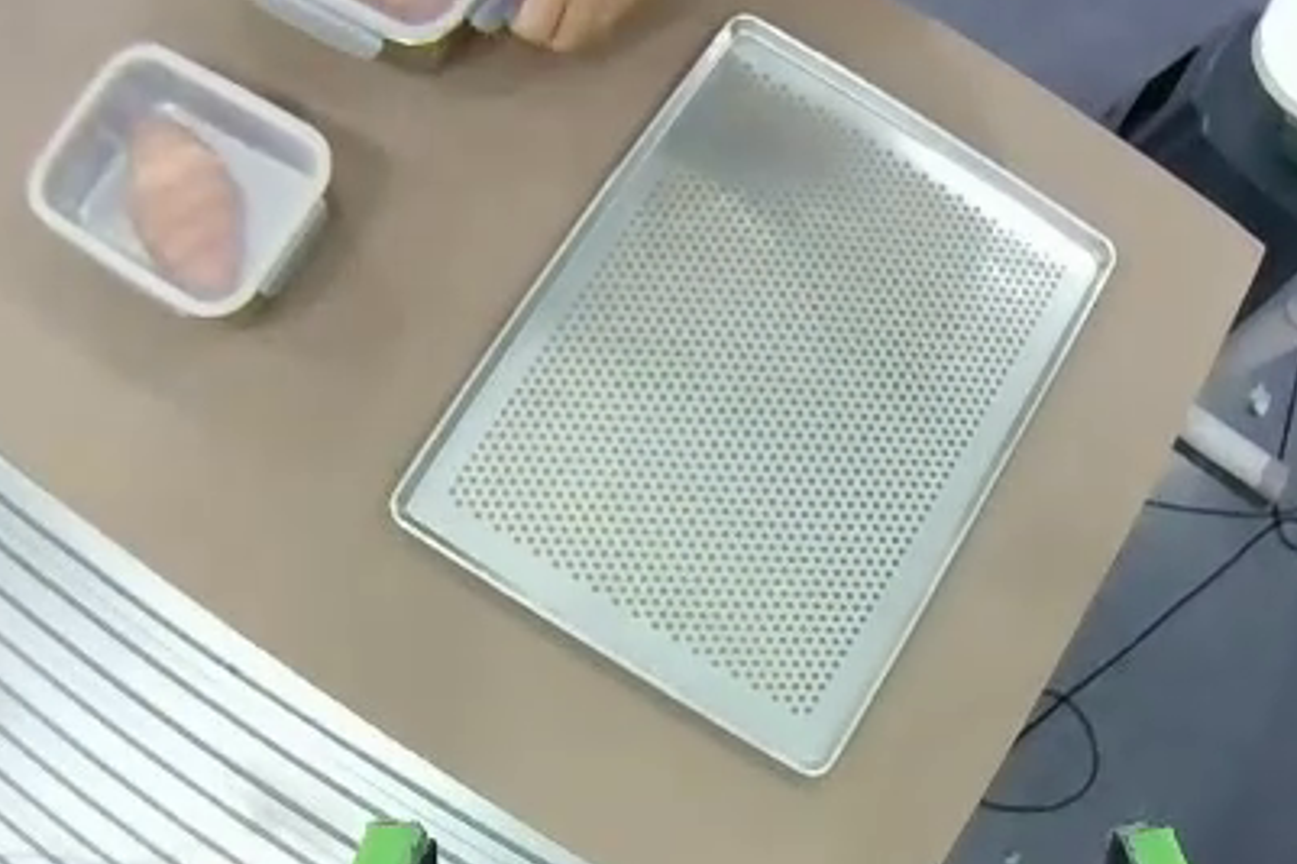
- Estimate the width of the perforated metal tray near [726, 444]: is it below 10 centimetres? True or false?
= False.
- Find the bread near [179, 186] in the image. Is the perforated metal tray near [726, 444] to the right or left of it?
= right
- With respect to the picture, does the perforated metal tray near [726, 444] head down or up to reach the bread?
= up
